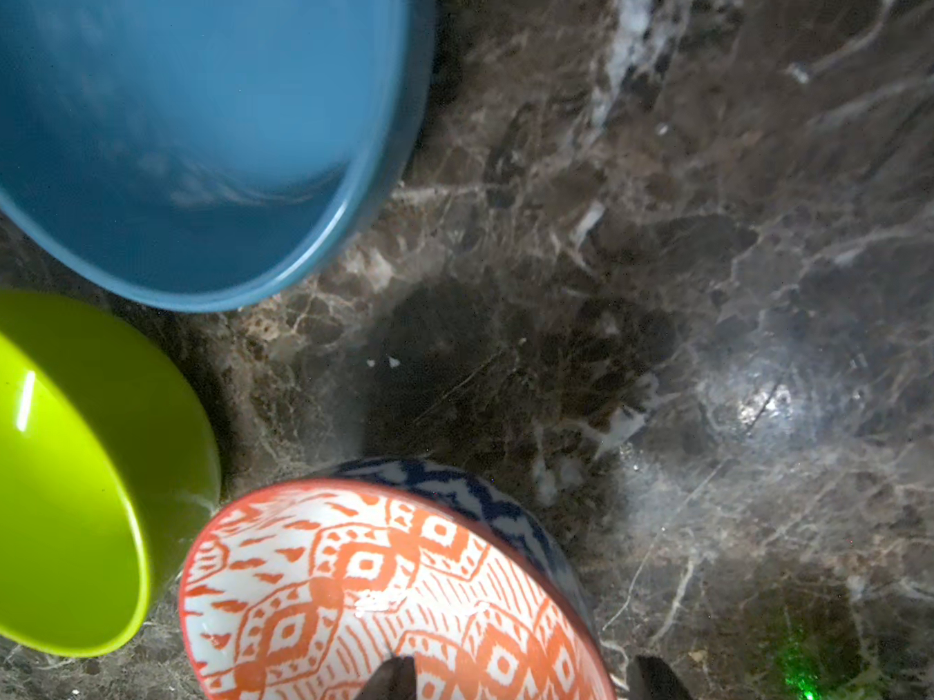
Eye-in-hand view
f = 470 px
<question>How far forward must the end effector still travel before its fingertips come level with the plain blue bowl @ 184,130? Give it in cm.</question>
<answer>8.2 centimetres</answer>
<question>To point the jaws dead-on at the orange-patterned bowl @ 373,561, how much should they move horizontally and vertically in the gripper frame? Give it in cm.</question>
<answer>Left 5.1 centimetres and down 2.8 centimetres</answer>
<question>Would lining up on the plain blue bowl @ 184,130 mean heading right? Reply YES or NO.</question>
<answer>NO</answer>
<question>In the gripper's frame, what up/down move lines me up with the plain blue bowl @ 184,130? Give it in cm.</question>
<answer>Up 9.5 centimetres</answer>
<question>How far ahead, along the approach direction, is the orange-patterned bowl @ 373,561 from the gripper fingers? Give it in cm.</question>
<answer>6.0 centimetres</answer>
